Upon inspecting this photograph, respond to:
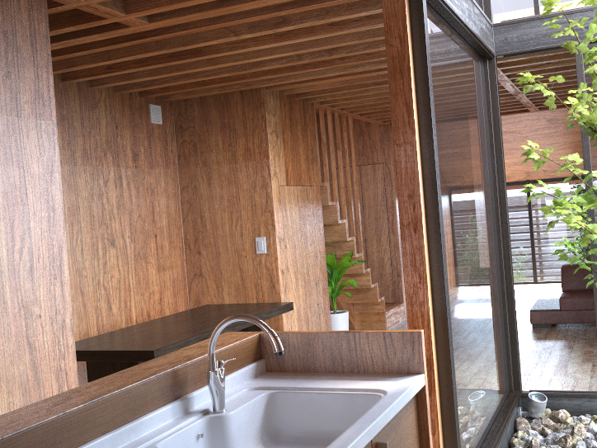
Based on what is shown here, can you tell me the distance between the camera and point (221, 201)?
576cm

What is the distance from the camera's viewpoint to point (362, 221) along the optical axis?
883 cm

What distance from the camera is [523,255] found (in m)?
11.0

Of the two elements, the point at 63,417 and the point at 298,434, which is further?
the point at 298,434

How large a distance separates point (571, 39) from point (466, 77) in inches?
38.4

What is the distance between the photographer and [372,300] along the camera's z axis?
7797mm

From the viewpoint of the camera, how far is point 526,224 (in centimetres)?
1097

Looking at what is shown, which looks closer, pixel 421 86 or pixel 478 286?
pixel 421 86

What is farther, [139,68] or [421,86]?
[139,68]

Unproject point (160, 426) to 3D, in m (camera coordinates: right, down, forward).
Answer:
(-0.36, 0.52, 1.90)

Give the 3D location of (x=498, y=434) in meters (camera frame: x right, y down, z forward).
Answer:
(1.11, 1.17, 4.05)

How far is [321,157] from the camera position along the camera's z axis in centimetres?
880

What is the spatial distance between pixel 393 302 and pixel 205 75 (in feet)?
15.1

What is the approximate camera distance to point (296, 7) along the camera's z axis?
3.45m

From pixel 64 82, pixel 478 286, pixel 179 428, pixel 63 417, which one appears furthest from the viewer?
pixel 64 82

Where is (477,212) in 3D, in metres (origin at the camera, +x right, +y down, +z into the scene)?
(1.04, -0.07, 4.25)

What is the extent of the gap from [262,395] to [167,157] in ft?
12.6

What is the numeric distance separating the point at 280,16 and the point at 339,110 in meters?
3.32

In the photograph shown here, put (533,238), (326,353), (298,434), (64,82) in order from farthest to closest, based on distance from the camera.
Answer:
(533,238) > (64,82) > (326,353) > (298,434)

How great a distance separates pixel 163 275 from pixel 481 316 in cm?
255

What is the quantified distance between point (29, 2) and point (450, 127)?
207 cm

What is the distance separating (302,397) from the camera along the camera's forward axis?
7.20ft

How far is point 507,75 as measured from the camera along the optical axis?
5898 mm
